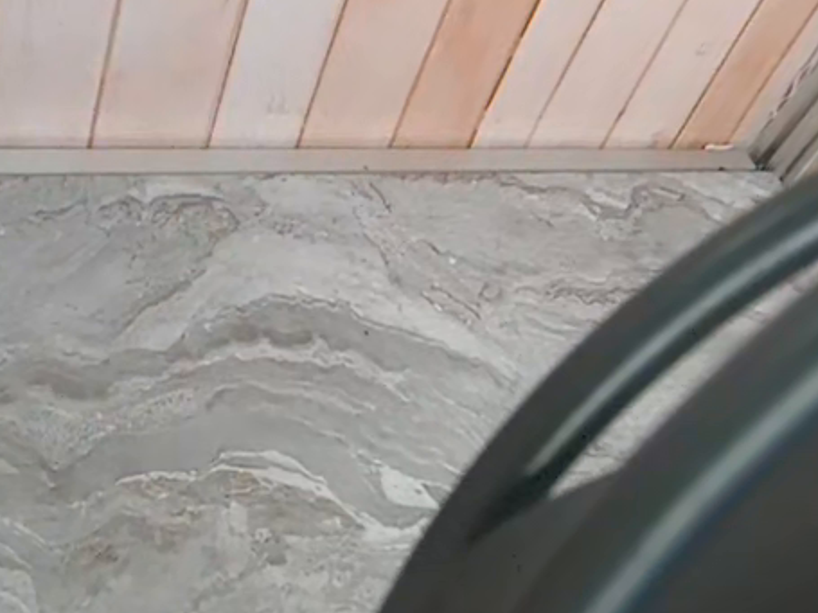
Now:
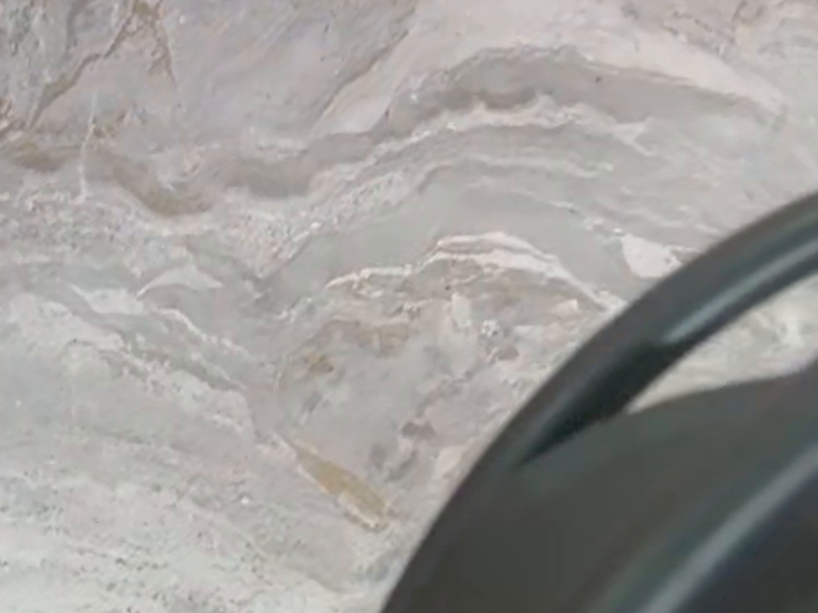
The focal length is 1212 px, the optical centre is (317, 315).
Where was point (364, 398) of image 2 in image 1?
[144, 588]
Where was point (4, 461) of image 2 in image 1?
out of view
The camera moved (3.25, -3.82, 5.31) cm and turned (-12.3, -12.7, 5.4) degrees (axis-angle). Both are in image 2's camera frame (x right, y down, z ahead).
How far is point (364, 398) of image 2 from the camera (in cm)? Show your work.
In image 1: (144, 588)
Lens distortion: small, but non-square pixels can throw off triangulation
Depth: about 53.1 cm
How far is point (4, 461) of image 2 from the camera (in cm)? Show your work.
In image 1: out of view, so can't triangulate
Depth: about 50.5 cm
